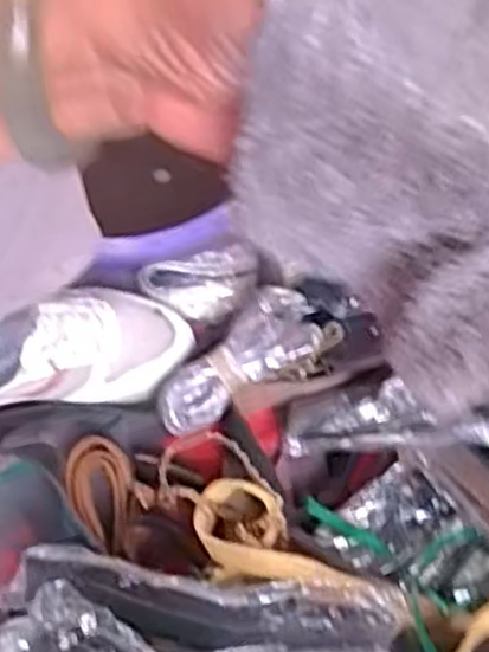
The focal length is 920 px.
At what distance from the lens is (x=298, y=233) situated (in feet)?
0.796

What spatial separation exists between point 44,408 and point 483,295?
0.553 meters

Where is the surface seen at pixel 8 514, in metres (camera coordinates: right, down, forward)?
(-0.181, 0.145, 0.705)

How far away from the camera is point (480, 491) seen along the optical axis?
64.7cm

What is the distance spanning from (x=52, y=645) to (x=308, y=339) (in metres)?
0.292

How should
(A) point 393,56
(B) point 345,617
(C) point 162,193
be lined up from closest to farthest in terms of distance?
1. (A) point 393,56
2. (B) point 345,617
3. (C) point 162,193

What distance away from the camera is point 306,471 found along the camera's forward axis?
0.717 m

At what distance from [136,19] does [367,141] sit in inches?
2.30

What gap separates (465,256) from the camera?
7.97 inches

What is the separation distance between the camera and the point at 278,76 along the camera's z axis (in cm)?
17.9

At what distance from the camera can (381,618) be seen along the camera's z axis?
0.589 m

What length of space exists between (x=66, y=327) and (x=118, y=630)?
231 millimetres

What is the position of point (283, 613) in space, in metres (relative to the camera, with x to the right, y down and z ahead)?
(0.025, 0.187, 0.593)

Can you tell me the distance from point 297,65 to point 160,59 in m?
0.041

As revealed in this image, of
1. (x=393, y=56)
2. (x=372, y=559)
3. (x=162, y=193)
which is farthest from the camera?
(x=162, y=193)

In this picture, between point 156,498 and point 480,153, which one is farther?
point 156,498

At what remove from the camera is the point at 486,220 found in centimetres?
18.6

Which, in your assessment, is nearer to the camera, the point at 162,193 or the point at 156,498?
the point at 156,498

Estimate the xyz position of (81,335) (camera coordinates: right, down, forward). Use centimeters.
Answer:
(-12.3, 0.7, 69.6)

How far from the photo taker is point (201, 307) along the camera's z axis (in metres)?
0.765

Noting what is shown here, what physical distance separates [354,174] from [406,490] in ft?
1.708

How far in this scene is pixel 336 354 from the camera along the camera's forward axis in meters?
0.734

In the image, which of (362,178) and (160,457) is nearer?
(362,178)
